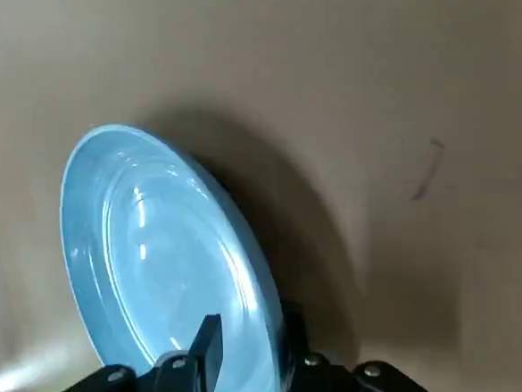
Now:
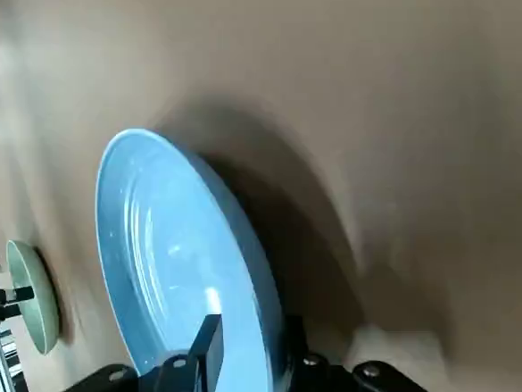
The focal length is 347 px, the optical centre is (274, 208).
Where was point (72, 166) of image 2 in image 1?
out of view
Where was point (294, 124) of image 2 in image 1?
[38, 140]
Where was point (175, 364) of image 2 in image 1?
on the gripper
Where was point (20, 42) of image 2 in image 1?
out of view
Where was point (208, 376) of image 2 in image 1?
on the gripper
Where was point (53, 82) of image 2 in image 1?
out of view
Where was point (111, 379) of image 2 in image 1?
on the gripper
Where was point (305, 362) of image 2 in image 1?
on the gripper
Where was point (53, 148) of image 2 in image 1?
out of view
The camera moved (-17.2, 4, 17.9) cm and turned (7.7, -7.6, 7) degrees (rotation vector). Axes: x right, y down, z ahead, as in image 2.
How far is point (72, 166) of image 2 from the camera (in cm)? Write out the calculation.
Same point in image 1: out of view, so can't triangulate
Depth by eye ≈ 33.3 cm
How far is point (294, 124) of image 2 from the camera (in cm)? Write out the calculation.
Same point in image 1: (38, 140)
Lens distortion: small
Without the rotation = (38, 140) rotated by (-7.7, 7.6, -7) degrees = (99, 215)
Shift in x = 99 − 294 = -195 px
Pixels from centre = 99 − 274 = -175 px
Depth = (focal length × move right − pixels from centre × move ahead) / shift = (347 × (-17.2) − (-175) × 17.9) / (-195) = (-5968.4 − (-3132.5)) / (-195) = -2835.9 / (-195) = 14.5 cm
